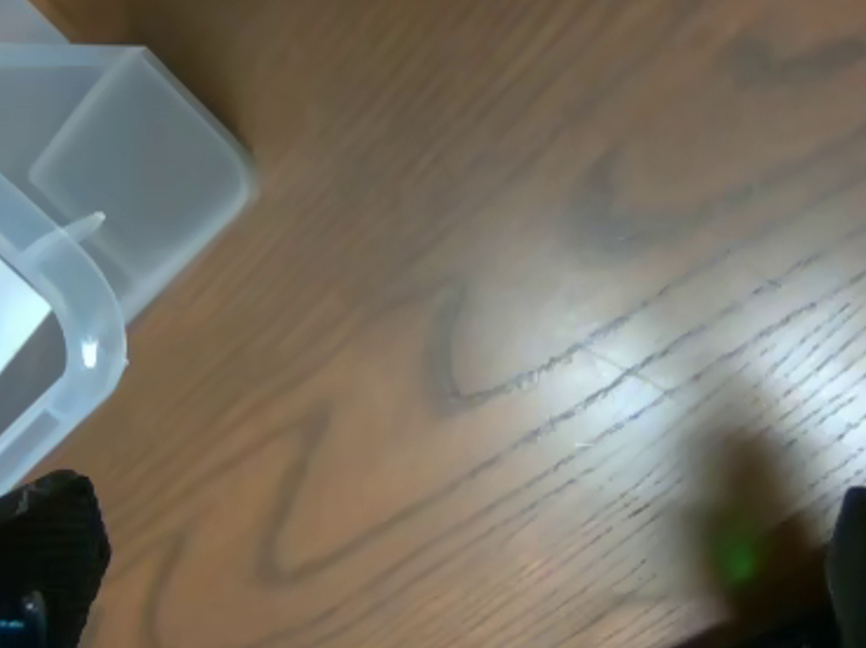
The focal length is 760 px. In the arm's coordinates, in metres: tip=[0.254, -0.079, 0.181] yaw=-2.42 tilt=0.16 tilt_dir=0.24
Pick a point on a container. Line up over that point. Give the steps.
Container: pixel (48, 130)
Going straight down, the gripper lands at: (537, 179)
Offset right in the picture ≈ -0.191 m
Offset up in the picture ≈ 0.012 m
Picture right, in the arm's axes = (cos(yaw), sin(yaw)) = (cos(-2.42), sin(-2.42)) = (-0.751, -0.661)
Picture up, in the arm's axes = (-sin(yaw), cos(yaw)) = (0.661, -0.751)
Move = offset right × picture right + offset up × picture up = -0.191 × (-0.751, -0.661) + 0.012 × (0.661, -0.751) = (0.151, 0.117) m
Goal = tip + move = (0.254, -0.079) + (0.151, 0.117) = (0.405, 0.038) m
Distance to move = √(0.151² + 0.117²) = 0.191 m
Lined up already (within 0.02 m)? 0.191 ≥ 0.02, so no
